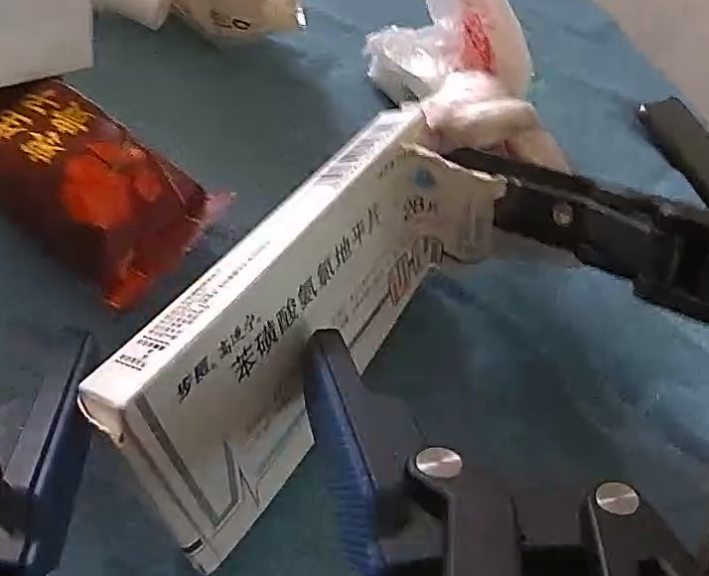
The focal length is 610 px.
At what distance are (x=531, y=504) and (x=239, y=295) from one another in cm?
6.3

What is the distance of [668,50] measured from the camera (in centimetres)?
49.7

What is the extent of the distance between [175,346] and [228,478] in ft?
0.10

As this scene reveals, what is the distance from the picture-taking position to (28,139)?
12.7cm

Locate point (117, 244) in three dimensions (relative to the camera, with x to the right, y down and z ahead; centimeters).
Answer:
(-5.5, -0.9, 13.4)

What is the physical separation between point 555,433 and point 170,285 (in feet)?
0.40

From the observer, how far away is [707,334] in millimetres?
241

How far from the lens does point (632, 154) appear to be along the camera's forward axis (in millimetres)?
299

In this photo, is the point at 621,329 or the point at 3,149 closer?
the point at 3,149

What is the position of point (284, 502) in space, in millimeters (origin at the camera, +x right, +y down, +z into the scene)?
(-14, 50, 137)

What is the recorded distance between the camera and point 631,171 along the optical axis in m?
0.29

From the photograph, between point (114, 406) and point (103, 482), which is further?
point (103, 482)

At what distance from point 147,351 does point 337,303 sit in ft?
0.16

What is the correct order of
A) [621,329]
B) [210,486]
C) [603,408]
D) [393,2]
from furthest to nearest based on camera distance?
[393,2] > [621,329] > [603,408] > [210,486]

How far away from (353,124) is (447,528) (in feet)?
0.55

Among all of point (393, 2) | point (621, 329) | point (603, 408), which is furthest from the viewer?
point (393, 2)

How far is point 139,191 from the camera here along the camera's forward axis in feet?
0.46

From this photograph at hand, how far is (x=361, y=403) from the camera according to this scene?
0.10 metres

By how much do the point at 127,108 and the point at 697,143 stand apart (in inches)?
12.89

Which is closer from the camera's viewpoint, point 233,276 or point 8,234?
point 233,276

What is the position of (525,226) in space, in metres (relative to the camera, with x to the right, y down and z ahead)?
(0.045, -0.014, 0.154)

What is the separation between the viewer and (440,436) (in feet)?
0.54

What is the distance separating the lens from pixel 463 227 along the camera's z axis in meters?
0.16
